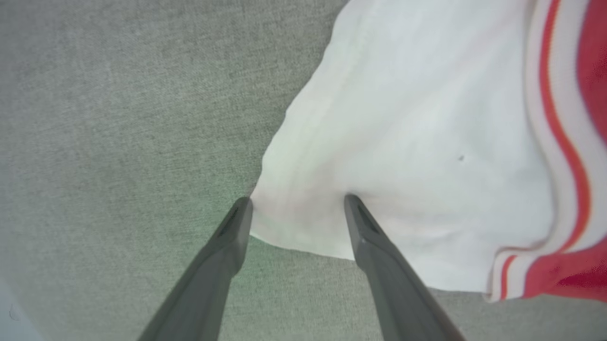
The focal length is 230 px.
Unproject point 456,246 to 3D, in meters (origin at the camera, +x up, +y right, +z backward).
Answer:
(-0.042, 0.078, -0.116)

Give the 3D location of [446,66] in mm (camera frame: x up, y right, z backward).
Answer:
(40, 58, -93)

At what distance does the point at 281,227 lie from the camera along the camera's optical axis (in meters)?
0.120

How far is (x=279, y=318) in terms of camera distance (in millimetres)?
135

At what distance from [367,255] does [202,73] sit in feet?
0.330

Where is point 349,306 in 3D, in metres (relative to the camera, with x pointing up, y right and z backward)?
(-0.081, 0.027, -0.131)

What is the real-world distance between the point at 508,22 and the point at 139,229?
0.654ft

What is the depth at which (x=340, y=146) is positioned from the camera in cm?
10.5

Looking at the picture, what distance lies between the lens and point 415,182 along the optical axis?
10.7 cm

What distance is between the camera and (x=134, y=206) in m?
0.120

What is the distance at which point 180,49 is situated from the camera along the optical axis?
10.2cm

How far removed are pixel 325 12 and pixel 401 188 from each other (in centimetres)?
8.4

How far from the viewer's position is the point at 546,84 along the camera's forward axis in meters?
0.096

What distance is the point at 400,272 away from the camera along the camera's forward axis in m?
0.065

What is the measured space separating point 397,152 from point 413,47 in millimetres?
44

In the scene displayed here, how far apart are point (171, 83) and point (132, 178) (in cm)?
5.3

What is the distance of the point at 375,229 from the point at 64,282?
18.3 cm

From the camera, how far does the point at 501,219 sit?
0.110 metres
